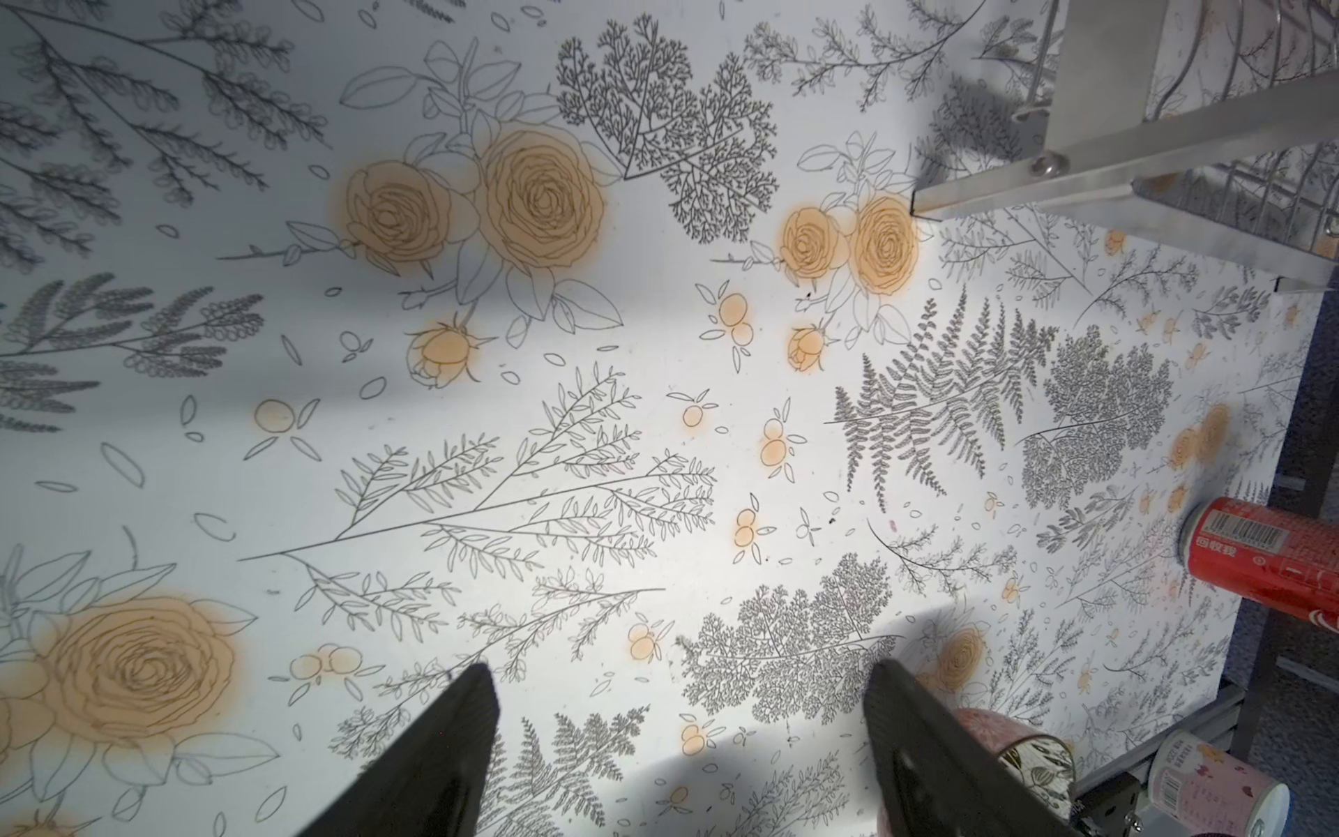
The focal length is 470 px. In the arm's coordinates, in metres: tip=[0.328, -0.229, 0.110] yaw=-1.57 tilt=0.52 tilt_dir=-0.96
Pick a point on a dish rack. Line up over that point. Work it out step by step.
Dish rack: at (1137, 176)
Going straight down, the gripper lands at: (574, 518)
Error right in the image ≈ 0.160 m
Error up in the image ≈ 0.108 m
Image right, in the arm's axes = (cos(yaw), sin(yaw)) = (cos(-1.57), sin(-1.57)) = (0.001, -1.000)
Image up, in the arm's axes = (-sin(yaw), cos(yaw)) = (1.000, 0.001)
Move = error right × image right + error up × image up = 0.160 × (0.001, -1.000) + 0.108 × (1.000, 0.001) = (0.108, -0.160) m
Goal = tip + move = (0.328, -0.229) + (0.108, -0.160) = (0.436, -0.389) m
Distance to move = √(0.108² + (-0.160)²) = 0.193 m
Lined up already (within 0.02 m)? 0.193 ≥ 0.02, so no
